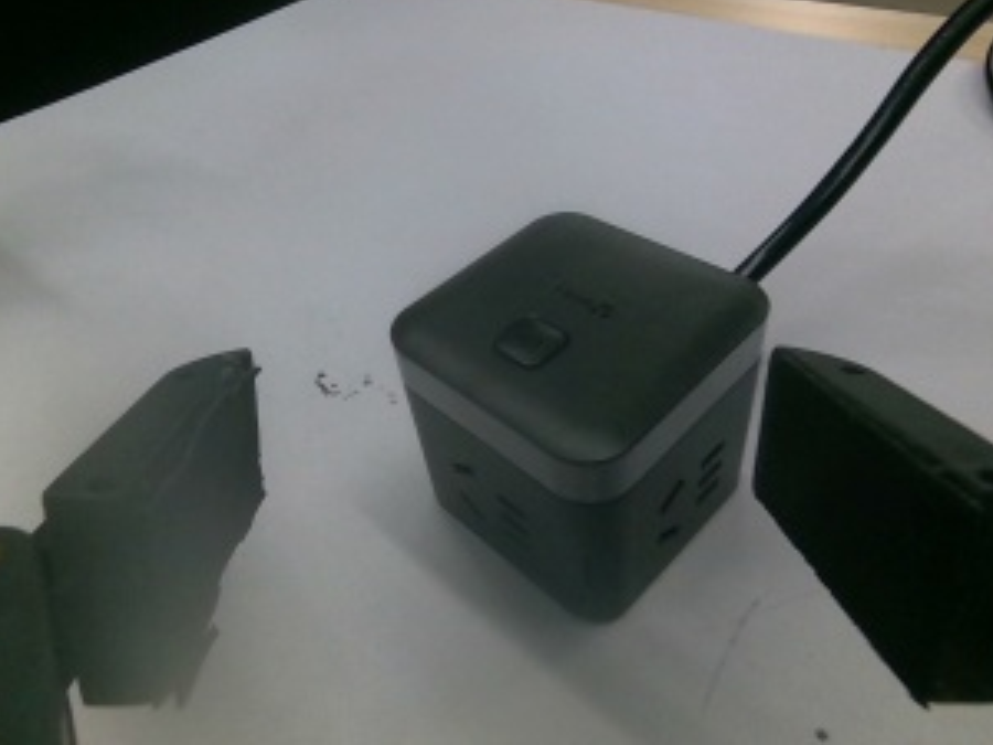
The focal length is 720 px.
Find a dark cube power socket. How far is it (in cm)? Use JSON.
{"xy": [580, 398], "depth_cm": 12.6}
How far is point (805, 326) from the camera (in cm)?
21.0
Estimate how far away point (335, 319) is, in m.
0.248
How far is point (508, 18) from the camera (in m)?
0.435
